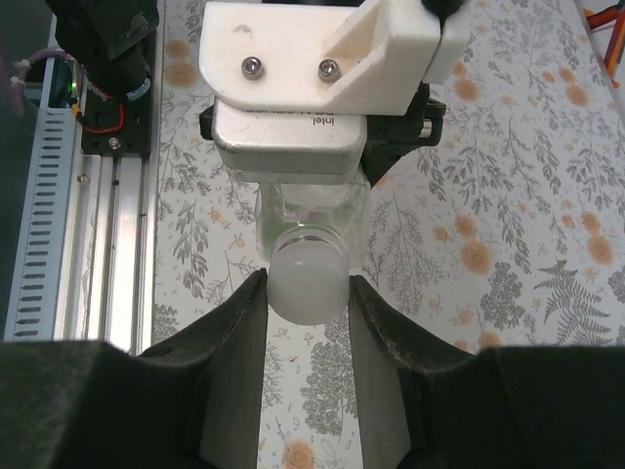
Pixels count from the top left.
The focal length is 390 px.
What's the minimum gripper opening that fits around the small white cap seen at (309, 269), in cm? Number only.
3.0
